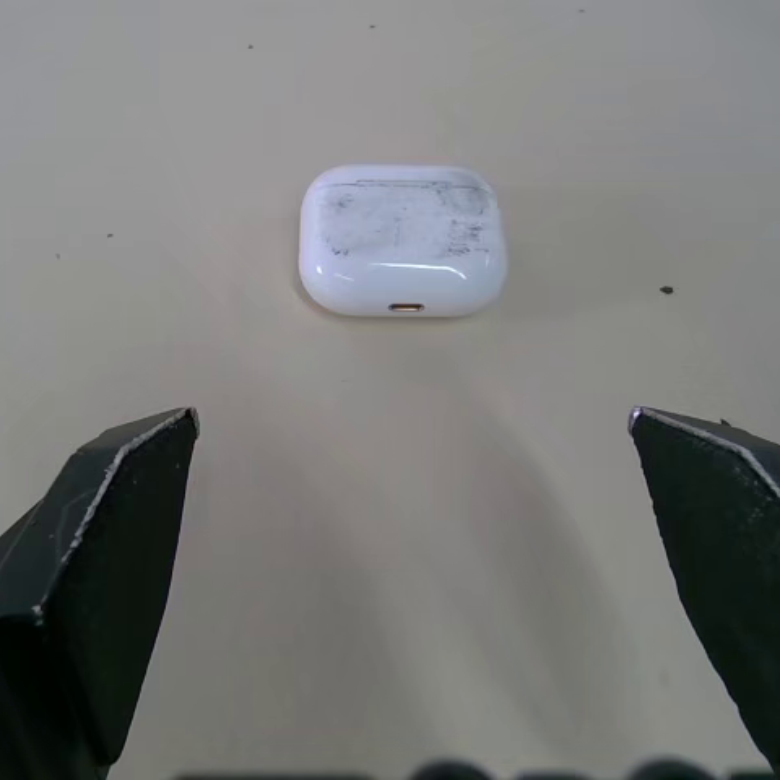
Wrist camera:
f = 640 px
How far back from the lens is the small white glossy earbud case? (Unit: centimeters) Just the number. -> 14.7
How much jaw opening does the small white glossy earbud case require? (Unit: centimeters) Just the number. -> 4.7
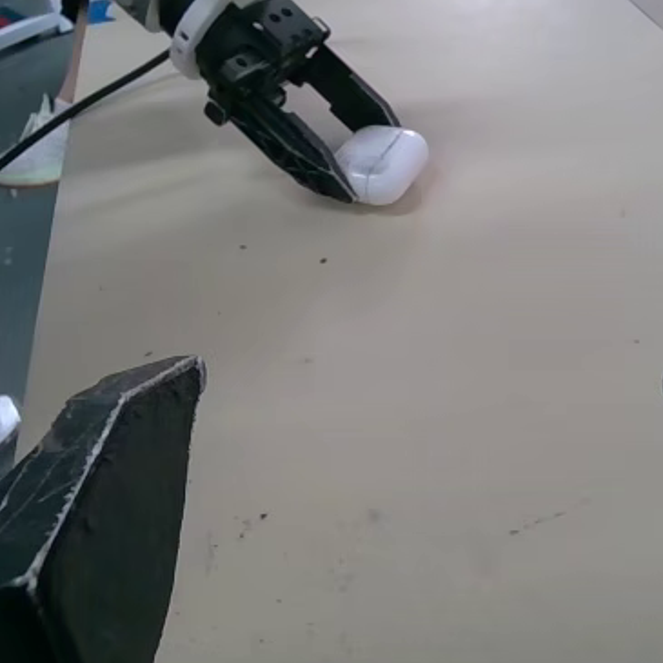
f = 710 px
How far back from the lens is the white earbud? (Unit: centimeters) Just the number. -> 34.4
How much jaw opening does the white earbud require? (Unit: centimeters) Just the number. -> 4.4
